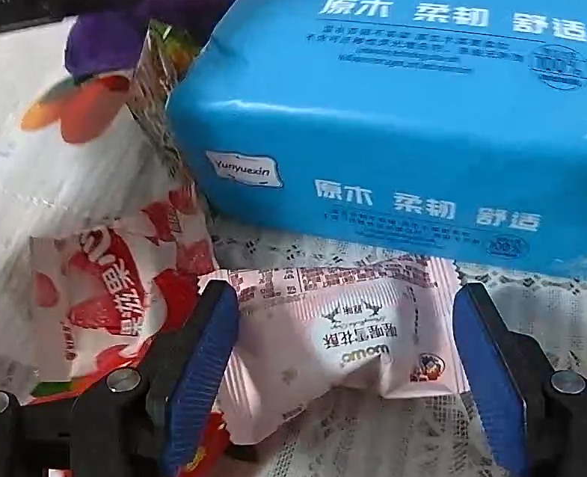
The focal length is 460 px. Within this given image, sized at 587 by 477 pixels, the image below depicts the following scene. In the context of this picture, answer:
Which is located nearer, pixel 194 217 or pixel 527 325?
pixel 527 325

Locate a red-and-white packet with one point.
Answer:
[113, 285]

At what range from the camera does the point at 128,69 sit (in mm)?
241

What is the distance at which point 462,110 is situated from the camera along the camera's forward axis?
9.8cm

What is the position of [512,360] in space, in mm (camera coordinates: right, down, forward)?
(41, 25, 80)

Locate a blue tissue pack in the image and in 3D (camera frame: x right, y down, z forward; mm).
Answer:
[442,114], at (34, -28, 99)

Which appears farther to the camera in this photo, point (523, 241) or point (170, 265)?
point (170, 265)

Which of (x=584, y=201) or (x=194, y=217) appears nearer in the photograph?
(x=584, y=201)

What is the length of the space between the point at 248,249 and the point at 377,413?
7.2 centimetres

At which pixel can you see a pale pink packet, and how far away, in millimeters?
(352, 338), 115 millimeters

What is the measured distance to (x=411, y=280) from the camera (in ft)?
0.439

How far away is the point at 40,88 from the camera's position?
257 mm

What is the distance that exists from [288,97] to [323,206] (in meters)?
0.038

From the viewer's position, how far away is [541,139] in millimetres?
90

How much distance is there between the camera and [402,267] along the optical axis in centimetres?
13.8

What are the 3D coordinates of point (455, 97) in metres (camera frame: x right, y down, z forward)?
(0.038, -0.033, 0.100)

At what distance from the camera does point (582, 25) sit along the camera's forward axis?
10.0 cm

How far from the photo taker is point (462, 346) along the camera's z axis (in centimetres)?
10.6

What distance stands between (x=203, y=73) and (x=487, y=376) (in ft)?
0.361

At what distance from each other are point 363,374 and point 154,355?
0.054 meters
